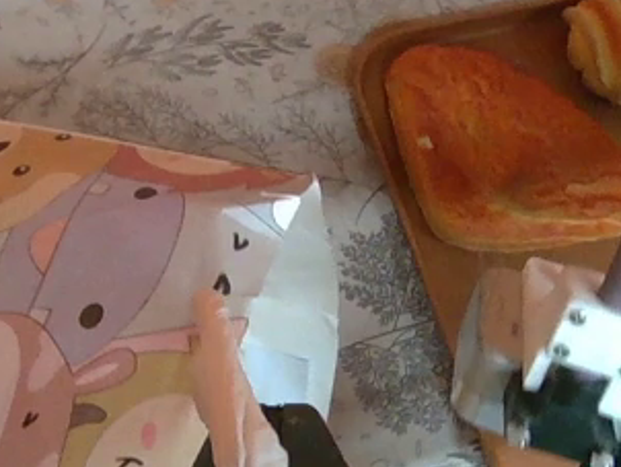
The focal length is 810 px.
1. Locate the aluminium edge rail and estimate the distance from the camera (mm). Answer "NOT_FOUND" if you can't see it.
NOT_FOUND
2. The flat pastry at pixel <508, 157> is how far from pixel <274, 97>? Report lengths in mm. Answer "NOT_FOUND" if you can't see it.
124 mm
